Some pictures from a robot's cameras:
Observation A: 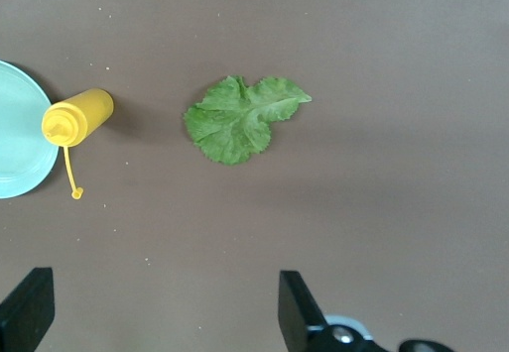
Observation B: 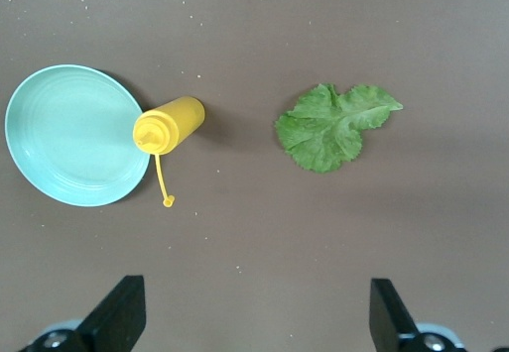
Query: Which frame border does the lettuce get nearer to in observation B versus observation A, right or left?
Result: Right.
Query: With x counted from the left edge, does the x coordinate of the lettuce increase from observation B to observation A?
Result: No.
